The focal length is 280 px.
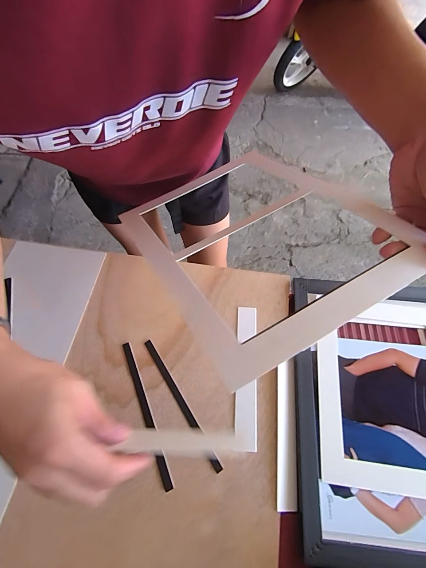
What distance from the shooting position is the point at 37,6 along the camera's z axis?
6.29 inches

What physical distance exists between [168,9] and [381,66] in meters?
0.20

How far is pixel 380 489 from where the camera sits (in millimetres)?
298

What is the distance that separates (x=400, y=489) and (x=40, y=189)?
1874 mm

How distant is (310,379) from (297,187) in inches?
53.42

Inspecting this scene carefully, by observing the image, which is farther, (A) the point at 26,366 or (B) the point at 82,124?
(B) the point at 82,124

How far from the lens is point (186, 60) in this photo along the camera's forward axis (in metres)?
0.24

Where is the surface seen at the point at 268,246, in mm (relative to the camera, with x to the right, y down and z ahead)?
(269, -181, 1341)

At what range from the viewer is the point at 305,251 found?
4.279 ft

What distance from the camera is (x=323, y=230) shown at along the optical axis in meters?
1.40

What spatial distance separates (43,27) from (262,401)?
38.1 cm

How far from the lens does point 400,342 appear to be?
0.36 metres

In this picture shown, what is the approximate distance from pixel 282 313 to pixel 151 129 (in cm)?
28.0

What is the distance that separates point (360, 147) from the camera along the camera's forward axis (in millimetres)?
1653

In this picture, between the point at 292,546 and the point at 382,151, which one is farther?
the point at 382,151

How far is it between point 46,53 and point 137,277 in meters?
0.27

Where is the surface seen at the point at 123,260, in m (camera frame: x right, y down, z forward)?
(-0.139, -0.037, 0.431)

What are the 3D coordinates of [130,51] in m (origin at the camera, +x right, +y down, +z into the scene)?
(-0.063, -0.177, 0.211)

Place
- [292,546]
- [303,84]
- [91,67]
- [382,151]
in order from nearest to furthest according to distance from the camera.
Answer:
[91,67] → [292,546] → [382,151] → [303,84]

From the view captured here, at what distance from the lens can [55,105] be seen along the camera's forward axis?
22.0 cm

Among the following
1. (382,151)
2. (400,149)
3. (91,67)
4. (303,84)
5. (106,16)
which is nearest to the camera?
(106,16)

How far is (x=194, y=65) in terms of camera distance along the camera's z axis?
0.24 meters

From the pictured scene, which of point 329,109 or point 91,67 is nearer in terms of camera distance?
point 91,67
